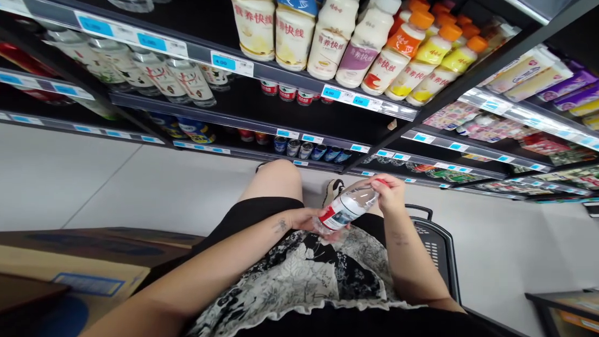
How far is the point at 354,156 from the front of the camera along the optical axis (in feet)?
2.865

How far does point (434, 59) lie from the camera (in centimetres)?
26.7

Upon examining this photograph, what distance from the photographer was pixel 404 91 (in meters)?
0.360

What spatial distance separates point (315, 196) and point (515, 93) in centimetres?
95.3

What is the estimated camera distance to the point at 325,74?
0.370 m

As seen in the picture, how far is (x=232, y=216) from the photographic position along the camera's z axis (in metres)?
0.464

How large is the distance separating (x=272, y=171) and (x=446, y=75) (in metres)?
0.523

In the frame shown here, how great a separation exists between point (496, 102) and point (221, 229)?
770 mm

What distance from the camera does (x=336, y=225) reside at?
33.1cm

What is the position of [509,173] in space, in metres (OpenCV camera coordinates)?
(1.216, 0.053, 0.735)

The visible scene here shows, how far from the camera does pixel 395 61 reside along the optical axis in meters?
0.288

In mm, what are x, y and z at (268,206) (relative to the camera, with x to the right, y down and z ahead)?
(-69, 122, 472)

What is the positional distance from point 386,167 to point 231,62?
1013 mm

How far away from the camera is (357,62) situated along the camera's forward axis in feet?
1.044

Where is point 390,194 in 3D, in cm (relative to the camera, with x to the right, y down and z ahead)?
(16.0, 6.2, 28.2)

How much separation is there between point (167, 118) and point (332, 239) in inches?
33.86

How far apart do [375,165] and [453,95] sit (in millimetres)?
777

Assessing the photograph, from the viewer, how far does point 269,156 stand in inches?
42.35
